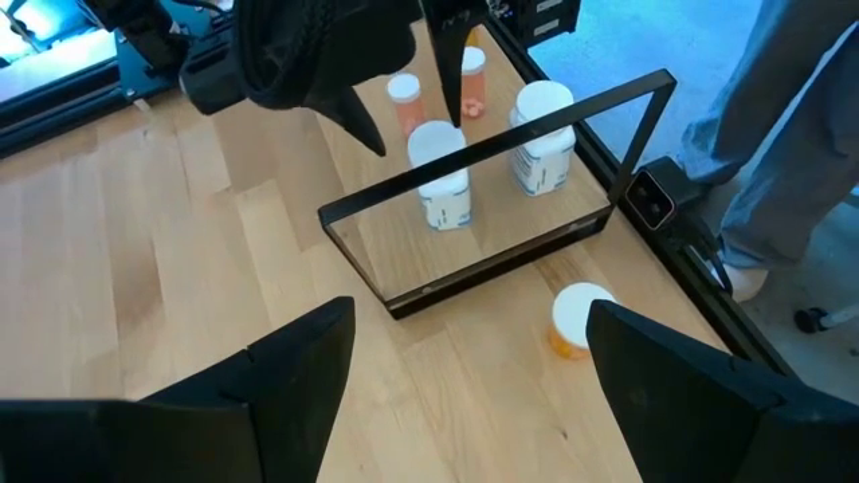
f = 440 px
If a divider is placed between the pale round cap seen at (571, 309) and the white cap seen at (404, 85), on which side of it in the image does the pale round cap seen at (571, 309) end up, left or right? right
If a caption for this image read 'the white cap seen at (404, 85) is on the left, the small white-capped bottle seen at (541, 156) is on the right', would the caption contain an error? no
